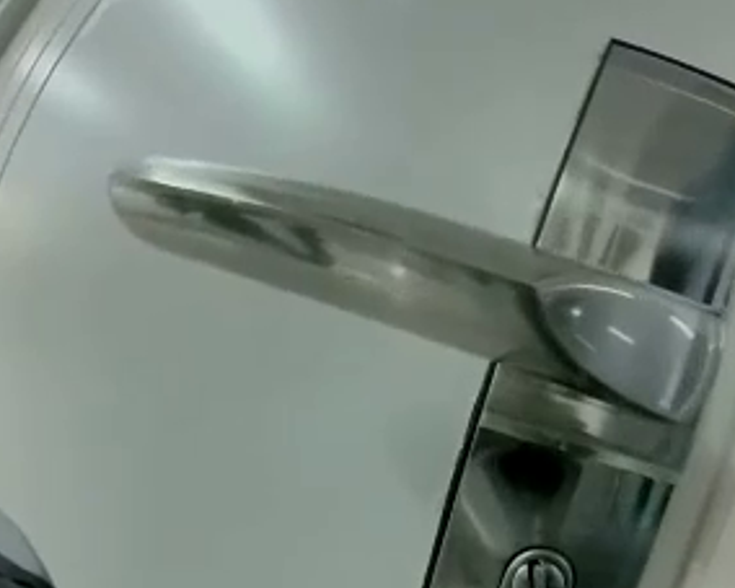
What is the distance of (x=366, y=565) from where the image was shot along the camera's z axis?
12.3cm

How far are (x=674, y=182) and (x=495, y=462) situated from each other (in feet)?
0.367

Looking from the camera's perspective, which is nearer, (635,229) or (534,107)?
(635,229)

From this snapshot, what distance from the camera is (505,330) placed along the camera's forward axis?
0.059 meters

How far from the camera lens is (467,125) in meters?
0.148

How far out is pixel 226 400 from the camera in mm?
162

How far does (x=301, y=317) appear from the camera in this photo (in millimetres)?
155

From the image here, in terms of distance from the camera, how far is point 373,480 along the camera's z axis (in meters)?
0.129

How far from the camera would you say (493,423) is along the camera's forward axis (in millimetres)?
104

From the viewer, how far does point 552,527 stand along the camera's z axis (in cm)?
9.0

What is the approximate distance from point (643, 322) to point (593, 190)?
8.5 cm

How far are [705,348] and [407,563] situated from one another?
0.393ft

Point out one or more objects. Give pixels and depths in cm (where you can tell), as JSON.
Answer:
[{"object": "small key", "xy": [537, 578], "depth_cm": 9.0}, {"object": "white door", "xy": [177, 444]}, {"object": "silver lever handle", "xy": [410, 262], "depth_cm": 6.4}, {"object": "steel lock plate", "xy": [653, 185], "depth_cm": 10.9}]

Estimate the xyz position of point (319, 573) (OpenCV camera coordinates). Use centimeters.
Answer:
(-2.6, 10.1, 13.0)

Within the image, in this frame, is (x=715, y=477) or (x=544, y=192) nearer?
(x=715, y=477)

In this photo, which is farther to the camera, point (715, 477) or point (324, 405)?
point (324, 405)

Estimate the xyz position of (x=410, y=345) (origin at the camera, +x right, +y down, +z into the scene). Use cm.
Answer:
(1.4, 1.7, 13.5)

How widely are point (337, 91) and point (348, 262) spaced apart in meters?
0.133
